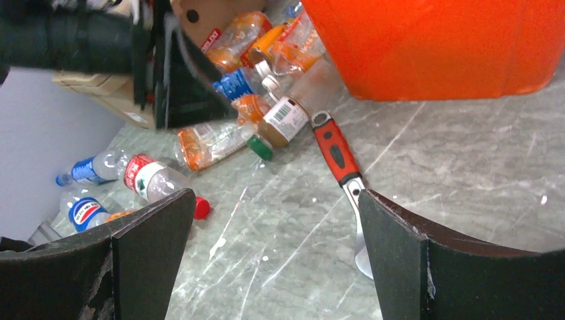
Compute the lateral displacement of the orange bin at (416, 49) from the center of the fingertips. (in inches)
right: 5.5 inches

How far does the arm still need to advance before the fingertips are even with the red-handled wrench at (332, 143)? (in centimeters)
about 18.4 centimeters

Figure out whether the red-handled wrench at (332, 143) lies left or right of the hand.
right

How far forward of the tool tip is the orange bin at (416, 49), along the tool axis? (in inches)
about 7.8 inches

